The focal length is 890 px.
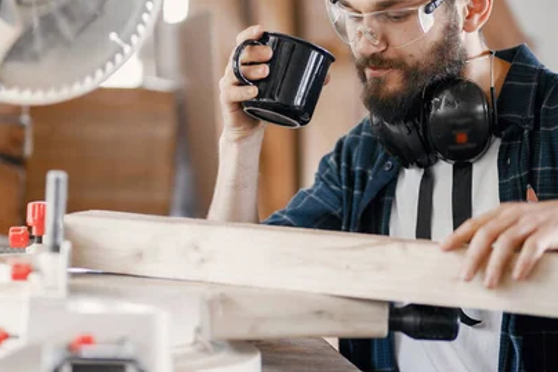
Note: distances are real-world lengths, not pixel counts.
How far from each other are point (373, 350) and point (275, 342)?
0.35 m

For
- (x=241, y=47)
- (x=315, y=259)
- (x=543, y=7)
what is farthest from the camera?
(x=543, y=7)

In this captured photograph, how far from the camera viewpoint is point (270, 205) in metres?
3.87

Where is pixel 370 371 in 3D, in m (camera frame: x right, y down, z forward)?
(0.17, 0.34, 1.66)

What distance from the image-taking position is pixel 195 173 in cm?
437

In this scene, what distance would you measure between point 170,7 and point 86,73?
11.0ft

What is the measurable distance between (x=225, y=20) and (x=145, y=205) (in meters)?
0.92

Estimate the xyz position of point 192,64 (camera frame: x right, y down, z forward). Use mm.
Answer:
(-413, -582, 4223)

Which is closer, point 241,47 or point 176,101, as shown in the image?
point 241,47

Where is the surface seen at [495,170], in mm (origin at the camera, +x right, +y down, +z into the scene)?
(408, -29, 1700)

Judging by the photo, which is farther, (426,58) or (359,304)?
(426,58)

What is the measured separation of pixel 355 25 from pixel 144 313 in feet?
3.04

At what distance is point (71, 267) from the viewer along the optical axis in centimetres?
130

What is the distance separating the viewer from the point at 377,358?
65.3 inches

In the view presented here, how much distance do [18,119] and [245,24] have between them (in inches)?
45.1

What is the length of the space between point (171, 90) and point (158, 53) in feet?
1.86

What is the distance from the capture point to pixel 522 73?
66.4 inches

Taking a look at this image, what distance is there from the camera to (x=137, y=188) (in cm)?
398

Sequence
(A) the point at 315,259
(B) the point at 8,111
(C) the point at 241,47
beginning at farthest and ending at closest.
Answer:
(B) the point at 8,111
(C) the point at 241,47
(A) the point at 315,259

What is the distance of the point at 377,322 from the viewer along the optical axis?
3.71ft

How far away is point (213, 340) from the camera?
1.16 meters

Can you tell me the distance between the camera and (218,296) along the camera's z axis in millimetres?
1108

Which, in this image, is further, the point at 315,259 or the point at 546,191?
the point at 546,191
